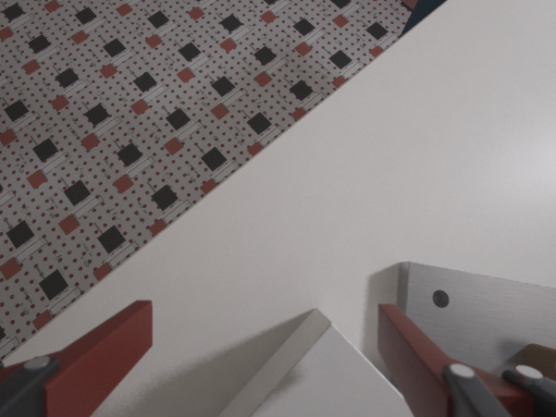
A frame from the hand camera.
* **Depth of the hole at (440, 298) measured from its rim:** 0.9 centimeters
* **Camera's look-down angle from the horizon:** 78°
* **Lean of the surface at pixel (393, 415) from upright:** 90°
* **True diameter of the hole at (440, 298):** 1.0 centimeters
